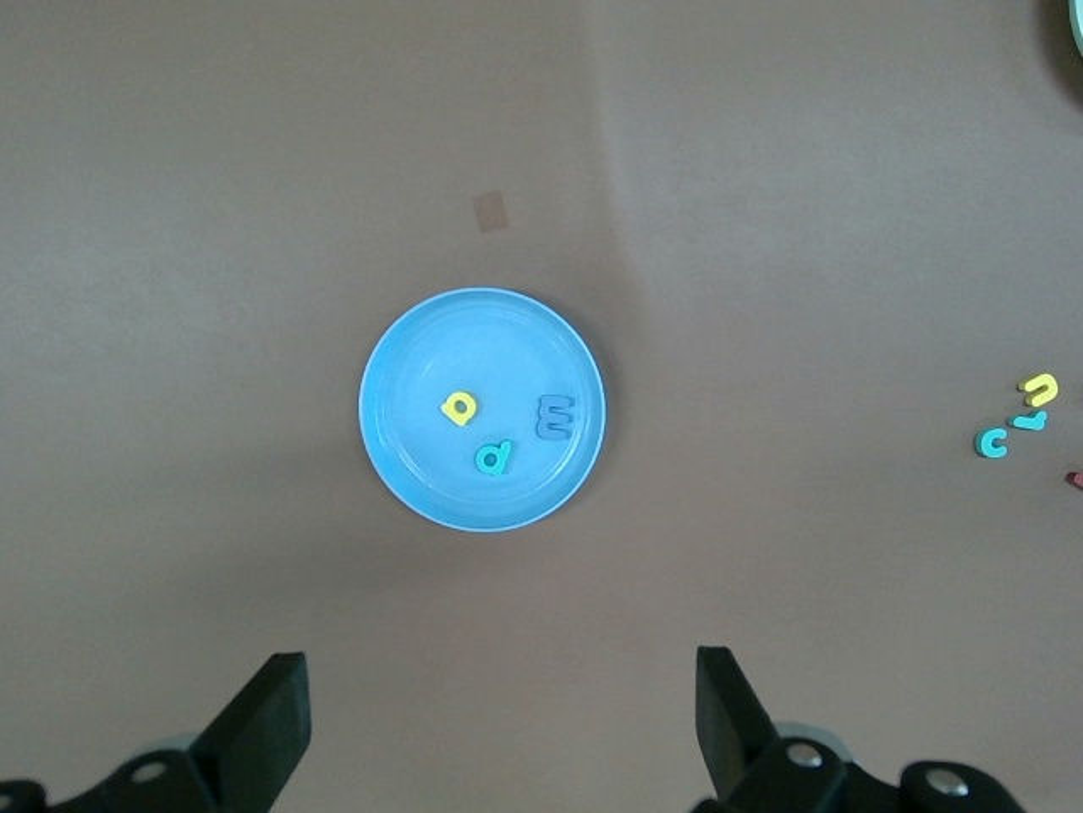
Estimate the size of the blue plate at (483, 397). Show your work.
Actual size ≈ 19.7 cm
Opposite edges: (359, 409), (604, 409)
Size in pixels = 604 - 359 = 245 px
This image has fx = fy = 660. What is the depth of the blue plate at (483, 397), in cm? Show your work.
Distance = focal length · actual size / size in pixels = 660 · 19.7 / 245 = 53.1 cm
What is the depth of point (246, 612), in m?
0.580
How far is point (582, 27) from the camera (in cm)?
50.1
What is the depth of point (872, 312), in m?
0.532
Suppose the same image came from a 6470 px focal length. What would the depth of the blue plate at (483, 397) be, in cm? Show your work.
Distance = focal length · actual size / size in pixels = 6470 · 19.7 / 245 = 520.2 cm
